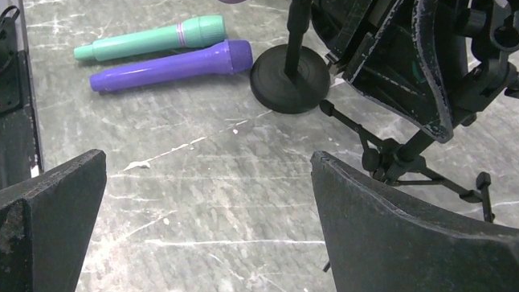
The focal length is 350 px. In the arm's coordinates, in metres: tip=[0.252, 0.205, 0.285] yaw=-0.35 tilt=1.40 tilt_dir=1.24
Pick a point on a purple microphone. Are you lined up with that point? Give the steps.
Purple microphone: pixel (224, 58)
Where the gripper would land if lowered vertically: (239, 256)
Gap right in the image ≈ -0.012 m
Gap up in the image ≈ 0.244 m
Image right, in the arm's axes = (cos(yaw), sin(yaw)) = (cos(-0.35), sin(-0.35)) = (0.939, -0.343)
Image up, in the arm's axes = (-sin(yaw), cos(yaw)) = (0.343, 0.939)
Move = gap right × image right + gap up × image up = -0.012 × (0.939, -0.343) + 0.244 × (0.343, 0.939) = (0.072, 0.233) m
New position = tip + move = (0.252, 0.205) + (0.072, 0.233) = (0.324, 0.438) m
Distance to move = √(0.072² + 0.233²) = 0.244 m
Lined up (within 0.02 m)? 0.244 ≥ 0.02, so no
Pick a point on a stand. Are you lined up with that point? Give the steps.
Stand: pixel (290, 72)
Where the gripper would land if lowered vertically: (239, 256)
Gap right in the image ≈ 0.076 m
Gap up in the image ≈ 0.227 m
Image right, in the arm's axes = (cos(yaw), sin(yaw)) = (cos(-0.35), sin(-0.35)) = (0.939, -0.343)
Image up, in the arm's axes = (-sin(yaw), cos(yaw)) = (0.343, 0.939)
Move = gap right × image right + gap up × image up = 0.076 × (0.939, -0.343) + 0.227 × (0.343, 0.939) = (0.149, 0.187) m
New position = tip + move = (0.252, 0.205) + (0.149, 0.187) = (0.401, 0.392) m
Distance to move = √(0.149² + 0.187²) = 0.239 m
Lined up (within 0.02 m)? 0.239 ≥ 0.02, so no
